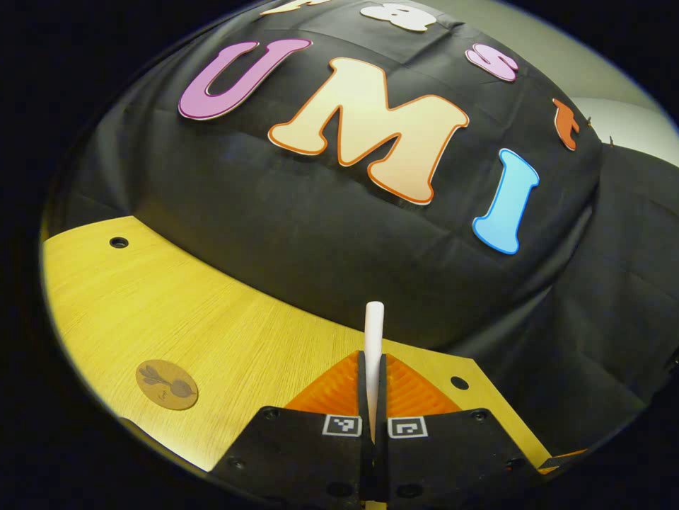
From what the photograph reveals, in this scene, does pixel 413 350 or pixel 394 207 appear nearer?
pixel 394 207

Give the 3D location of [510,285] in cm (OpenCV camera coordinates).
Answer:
(48.8, 9.9, 51.2)

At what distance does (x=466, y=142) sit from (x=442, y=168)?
4.14 inches

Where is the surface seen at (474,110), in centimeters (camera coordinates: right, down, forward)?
(29.8, -40.0, 36.0)

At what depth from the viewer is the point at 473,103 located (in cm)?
35.3

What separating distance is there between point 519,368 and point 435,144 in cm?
77.8

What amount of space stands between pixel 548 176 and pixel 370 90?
1.843ft

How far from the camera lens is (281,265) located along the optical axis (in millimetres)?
485

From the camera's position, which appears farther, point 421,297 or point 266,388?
point 421,297

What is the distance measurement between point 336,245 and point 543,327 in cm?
69.9

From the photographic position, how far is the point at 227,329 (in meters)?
0.346

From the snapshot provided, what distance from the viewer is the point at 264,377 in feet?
0.940

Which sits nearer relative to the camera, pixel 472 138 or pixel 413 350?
pixel 472 138

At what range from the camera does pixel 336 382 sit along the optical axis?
0.099 metres

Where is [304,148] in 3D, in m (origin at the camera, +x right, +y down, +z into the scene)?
(-0.075, -0.233, 0.393)

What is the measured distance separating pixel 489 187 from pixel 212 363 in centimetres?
67.2

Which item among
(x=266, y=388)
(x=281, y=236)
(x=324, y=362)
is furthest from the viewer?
(x=281, y=236)

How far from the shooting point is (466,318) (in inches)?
21.41

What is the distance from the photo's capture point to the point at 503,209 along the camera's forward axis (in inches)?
17.37

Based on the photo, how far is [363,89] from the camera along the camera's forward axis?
34.9 cm

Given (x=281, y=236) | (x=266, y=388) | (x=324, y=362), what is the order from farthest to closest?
(x=281, y=236) → (x=324, y=362) → (x=266, y=388)

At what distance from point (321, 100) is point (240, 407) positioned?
59.3 cm

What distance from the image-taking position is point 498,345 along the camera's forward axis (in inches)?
20.86
